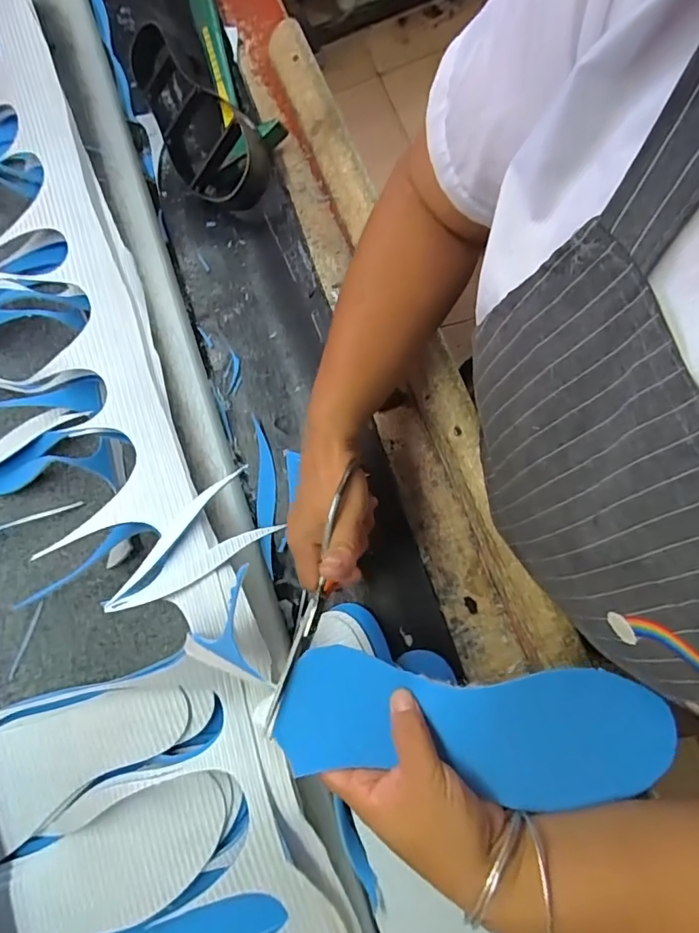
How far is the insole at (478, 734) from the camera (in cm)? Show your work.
Opposite edges: (279, 714), (677, 752)
Actual size ≈ 26.0 cm
Size in pixels = √((677 - 279)² + (752 - 714)²) = 400 px
Focal length ≈ 510 px
Distance = focal length × actual size / size in pixels = 510 × 26.0 / 400 = 33.1 cm
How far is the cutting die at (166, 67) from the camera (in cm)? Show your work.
Opposite edges: (131, 45), (264, 193)
Actual size ≈ 21.6 cm
Size in pixels = √((264 - 131)² + (193 - 45)²) = 199 px
Distance = focal length × actual size / size in pixels = 510 × 21.6 / 199 = 55.4 cm
